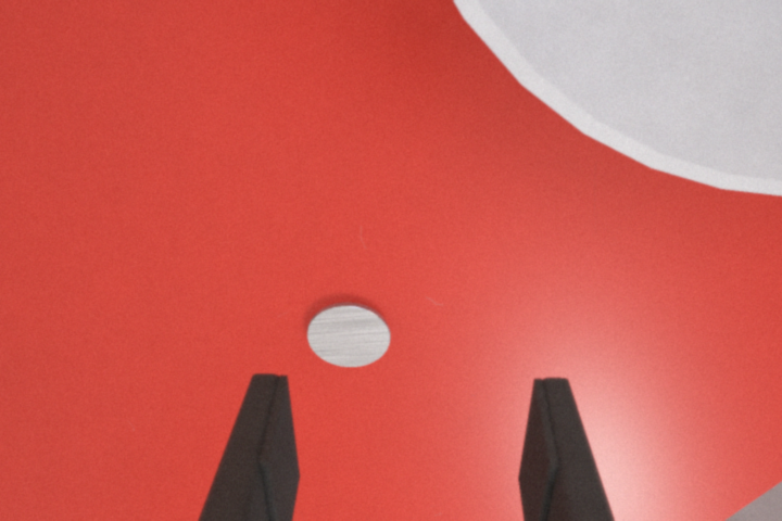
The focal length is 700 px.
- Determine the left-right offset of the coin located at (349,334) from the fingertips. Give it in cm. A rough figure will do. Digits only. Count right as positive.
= -2
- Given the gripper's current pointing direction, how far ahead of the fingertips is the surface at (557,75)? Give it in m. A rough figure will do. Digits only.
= 0.04
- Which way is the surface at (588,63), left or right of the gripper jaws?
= right
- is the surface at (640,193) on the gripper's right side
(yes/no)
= yes
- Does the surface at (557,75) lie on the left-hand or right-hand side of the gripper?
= right
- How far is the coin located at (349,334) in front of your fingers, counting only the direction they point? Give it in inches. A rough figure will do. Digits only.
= 3
